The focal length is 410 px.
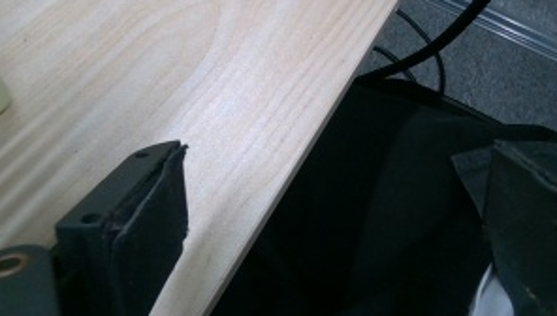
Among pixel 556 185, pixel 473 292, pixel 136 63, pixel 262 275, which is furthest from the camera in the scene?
pixel 262 275

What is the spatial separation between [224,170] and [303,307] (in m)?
0.15

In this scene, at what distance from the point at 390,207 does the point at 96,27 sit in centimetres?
19.1

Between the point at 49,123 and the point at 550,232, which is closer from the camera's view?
the point at 550,232

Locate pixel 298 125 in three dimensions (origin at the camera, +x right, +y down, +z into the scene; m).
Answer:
(0.007, -0.012, 0.143)

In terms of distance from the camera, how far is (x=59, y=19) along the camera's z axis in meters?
0.15

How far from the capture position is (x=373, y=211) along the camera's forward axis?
0.26 meters

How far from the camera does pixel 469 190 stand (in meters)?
0.24

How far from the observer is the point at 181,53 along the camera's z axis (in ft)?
0.50

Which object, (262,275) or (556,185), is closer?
(556,185)

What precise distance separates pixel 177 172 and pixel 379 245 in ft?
0.64

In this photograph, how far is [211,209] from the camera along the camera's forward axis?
0.13 metres

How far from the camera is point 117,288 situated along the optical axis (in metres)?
0.07

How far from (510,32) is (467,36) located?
0.16 metres

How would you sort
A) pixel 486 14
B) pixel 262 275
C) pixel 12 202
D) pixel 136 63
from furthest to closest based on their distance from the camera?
pixel 486 14 → pixel 262 275 → pixel 136 63 → pixel 12 202

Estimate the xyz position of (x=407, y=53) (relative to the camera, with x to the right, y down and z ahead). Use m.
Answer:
(0.384, -0.311, 1.178)

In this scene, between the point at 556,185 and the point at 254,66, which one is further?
the point at 254,66

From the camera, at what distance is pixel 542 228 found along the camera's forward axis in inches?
2.92

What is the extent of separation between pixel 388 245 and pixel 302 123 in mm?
140

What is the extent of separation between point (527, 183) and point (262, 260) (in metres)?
0.20

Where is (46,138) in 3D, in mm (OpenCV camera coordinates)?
(-72, -6, 131)

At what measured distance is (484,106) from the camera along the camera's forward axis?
3.640 feet

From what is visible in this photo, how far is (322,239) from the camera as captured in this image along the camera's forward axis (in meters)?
0.27
